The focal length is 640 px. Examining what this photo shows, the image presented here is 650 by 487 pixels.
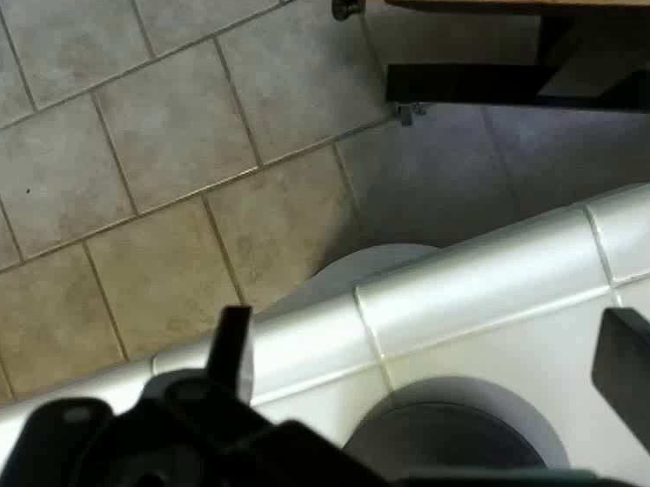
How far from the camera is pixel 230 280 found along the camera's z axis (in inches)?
55.22

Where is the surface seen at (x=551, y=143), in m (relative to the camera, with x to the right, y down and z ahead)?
(0.449, -0.199, 1.294)

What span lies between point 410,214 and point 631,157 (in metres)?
0.439

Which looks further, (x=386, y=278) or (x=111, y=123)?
(x=111, y=123)

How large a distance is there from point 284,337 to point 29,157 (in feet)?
4.100

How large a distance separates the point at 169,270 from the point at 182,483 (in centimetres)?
134.9

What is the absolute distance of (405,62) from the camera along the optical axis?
1.326 metres

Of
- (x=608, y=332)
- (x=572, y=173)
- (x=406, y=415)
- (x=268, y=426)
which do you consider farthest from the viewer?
(x=572, y=173)

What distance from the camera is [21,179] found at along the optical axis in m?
1.469

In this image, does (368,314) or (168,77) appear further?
(168,77)

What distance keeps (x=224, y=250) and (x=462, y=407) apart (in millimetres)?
1047

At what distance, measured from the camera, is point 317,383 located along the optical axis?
0.435 m

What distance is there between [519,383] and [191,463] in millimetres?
349

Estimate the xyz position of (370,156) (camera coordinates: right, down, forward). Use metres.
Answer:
(0.094, -0.183, 1.346)

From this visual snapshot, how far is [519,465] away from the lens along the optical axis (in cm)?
39.8

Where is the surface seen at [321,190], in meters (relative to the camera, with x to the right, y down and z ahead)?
(-0.008, -0.114, 1.364)

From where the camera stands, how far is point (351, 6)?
33.39 inches

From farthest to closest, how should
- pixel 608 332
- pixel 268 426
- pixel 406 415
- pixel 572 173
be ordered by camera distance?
pixel 572 173
pixel 406 415
pixel 608 332
pixel 268 426

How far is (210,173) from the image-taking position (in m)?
1.399

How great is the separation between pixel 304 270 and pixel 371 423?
0.970 m

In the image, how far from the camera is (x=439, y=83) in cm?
125.8

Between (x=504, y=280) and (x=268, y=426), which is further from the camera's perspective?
(x=504, y=280)

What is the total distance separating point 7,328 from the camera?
58.68 inches
